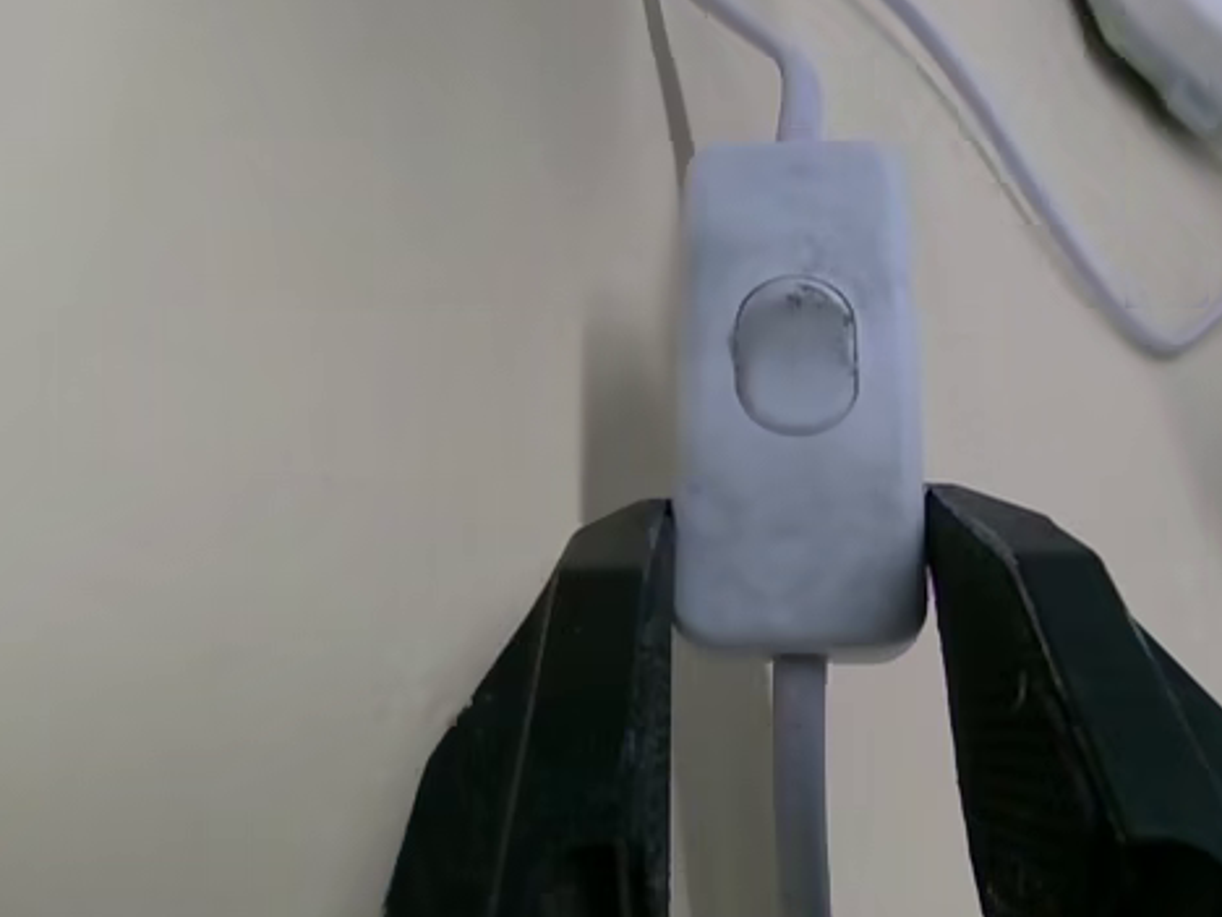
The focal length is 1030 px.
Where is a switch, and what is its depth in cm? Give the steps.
Pixel: (792, 421)
Edges: (795, 278), (795, 434)
Size in pixels = 434 - 278 = 156 px
True size ≈ 1.6 cm
Distance from the camera = focal length · true size / size in pixels = 1030 · 1.6 / 156 = 10.6 cm
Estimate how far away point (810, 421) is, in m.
0.097
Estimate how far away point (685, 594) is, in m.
0.095
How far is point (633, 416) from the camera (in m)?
0.144
